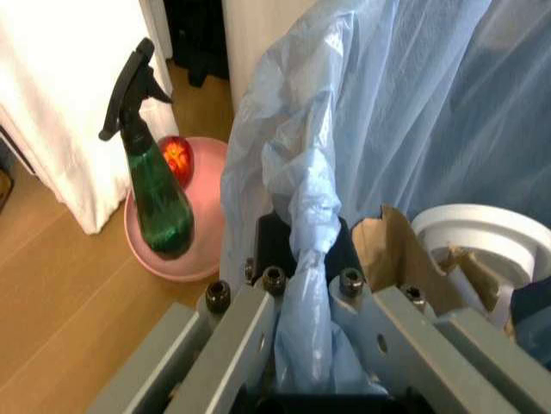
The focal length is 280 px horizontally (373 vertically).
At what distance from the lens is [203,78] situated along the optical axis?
2.044 feet

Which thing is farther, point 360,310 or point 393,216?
point 393,216

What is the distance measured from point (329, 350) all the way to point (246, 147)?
0.277 ft

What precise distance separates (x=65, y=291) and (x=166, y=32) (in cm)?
42.4

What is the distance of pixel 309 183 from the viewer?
0.327 ft

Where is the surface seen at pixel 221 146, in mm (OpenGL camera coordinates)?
(-93, 85, -506)

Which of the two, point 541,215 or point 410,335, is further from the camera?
point 541,215

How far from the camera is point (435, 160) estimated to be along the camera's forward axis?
220mm

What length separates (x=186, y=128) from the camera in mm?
567

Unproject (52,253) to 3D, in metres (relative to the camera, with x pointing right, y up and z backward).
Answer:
(-0.351, -0.053, -0.439)

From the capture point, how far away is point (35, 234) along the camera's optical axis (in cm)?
45.2

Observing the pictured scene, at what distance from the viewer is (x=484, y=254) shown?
18.6cm

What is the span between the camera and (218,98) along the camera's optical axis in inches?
23.78

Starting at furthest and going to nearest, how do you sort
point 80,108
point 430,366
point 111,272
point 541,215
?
1. point 111,272
2. point 80,108
3. point 541,215
4. point 430,366

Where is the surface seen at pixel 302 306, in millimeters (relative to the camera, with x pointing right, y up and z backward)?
(9, -22, -84)

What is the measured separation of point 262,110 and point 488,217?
160mm

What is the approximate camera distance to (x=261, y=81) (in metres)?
0.135

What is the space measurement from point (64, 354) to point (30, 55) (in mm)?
285

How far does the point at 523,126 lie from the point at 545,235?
0.184 feet

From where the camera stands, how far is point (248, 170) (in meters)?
0.142

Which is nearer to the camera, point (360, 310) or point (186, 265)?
point (360, 310)

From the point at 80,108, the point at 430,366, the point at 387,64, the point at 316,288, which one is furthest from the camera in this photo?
the point at 80,108

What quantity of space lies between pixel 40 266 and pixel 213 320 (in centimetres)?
48.4
